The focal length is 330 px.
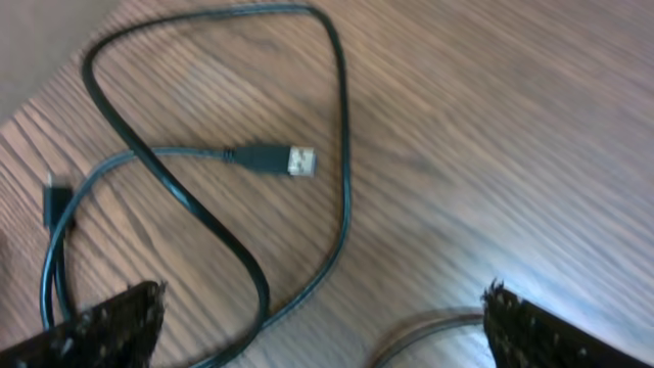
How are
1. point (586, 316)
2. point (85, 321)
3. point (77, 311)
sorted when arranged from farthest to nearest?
point (77, 311) > point (586, 316) > point (85, 321)

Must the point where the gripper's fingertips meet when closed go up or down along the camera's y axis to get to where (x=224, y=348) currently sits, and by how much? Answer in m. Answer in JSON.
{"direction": "down", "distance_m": 0.047}

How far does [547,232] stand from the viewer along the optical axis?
0.510ft

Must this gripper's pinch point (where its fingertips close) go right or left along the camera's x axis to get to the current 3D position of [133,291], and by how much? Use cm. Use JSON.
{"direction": "left", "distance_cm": 4.8}

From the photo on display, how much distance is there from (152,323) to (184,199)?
9.9 centimetres

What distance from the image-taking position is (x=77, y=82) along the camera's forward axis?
0.20 metres

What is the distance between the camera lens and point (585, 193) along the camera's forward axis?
0.16 metres

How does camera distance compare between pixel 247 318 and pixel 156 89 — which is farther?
pixel 156 89

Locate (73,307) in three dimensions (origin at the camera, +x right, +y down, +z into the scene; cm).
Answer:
(-13.7, 6.6, 17.7)

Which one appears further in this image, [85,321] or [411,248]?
[411,248]

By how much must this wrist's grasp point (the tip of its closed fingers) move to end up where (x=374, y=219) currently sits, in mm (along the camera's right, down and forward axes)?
(24, -16, 71)

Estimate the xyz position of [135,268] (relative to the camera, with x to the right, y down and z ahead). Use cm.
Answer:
(-10.3, 4.5, 17.7)

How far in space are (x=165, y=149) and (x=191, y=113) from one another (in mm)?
25

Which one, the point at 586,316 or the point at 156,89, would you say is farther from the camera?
the point at 156,89

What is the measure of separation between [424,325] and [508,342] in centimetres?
7.6

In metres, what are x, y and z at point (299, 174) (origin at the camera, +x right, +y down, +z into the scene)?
(-0.015, -0.006, 0.175)

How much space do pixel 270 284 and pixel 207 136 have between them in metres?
0.09

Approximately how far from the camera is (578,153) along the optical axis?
160mm

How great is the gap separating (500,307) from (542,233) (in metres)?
0.09

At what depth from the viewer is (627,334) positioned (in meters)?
0.14

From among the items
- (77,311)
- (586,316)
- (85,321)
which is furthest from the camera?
(77,311)

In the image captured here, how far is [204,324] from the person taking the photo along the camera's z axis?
0.550 feet

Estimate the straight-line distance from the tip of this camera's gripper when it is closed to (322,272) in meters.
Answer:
0.07

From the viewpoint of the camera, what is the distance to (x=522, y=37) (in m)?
0.17

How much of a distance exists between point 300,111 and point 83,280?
0.15 m

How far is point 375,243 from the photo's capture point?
0.17 meters

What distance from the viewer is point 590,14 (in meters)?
0.17
